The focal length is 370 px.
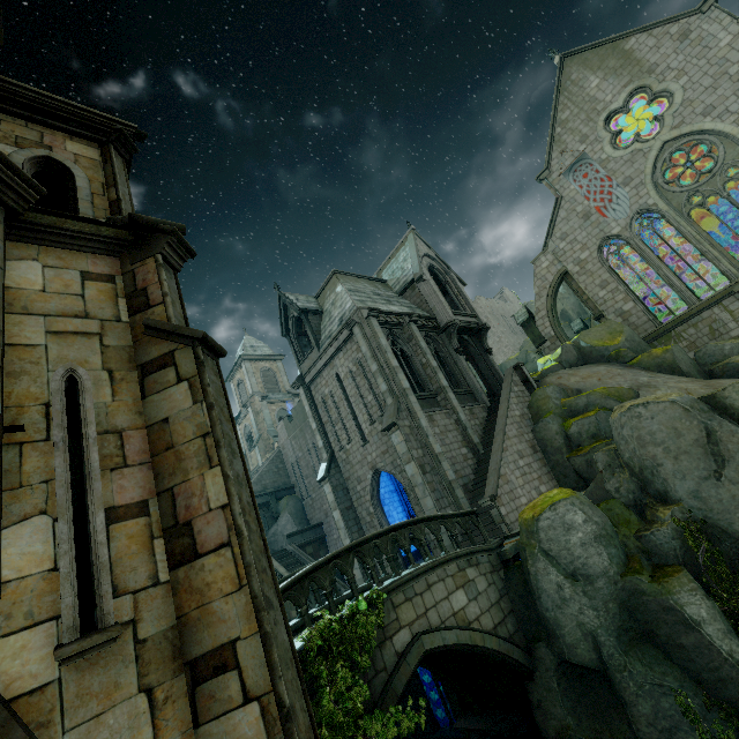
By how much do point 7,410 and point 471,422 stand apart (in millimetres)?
19117

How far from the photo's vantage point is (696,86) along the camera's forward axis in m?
21.5

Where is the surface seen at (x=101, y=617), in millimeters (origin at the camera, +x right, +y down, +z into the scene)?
(-2615, 2413, 3600)

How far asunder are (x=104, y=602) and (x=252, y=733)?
1.90 m

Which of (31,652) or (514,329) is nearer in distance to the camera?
(31,652)

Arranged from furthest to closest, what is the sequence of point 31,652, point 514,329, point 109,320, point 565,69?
point 514,329
point 565,69
point 109,320
point 31,652

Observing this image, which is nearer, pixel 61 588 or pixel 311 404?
pixel 61 588

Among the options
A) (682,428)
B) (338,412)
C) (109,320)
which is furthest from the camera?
(338,412)

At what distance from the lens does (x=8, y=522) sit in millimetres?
3635

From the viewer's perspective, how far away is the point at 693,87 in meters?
21.6

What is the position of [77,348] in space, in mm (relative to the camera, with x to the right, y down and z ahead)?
(-3884, -285, 4922)

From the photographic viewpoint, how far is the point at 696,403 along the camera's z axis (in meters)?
10.8

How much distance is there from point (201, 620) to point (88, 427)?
8.42 feet

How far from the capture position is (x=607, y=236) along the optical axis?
24891mm

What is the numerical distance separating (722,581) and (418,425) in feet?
34.9

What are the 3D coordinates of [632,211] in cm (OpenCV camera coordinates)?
(1702, -1021, 2394)

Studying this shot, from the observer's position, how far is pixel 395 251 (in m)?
30.2

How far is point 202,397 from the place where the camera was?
489 centimetres

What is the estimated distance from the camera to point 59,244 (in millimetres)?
5578

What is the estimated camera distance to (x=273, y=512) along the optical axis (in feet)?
100

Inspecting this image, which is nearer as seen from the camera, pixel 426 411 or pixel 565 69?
pixel 426 411

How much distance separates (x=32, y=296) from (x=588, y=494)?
15.0 m

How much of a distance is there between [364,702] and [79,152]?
13.7 m
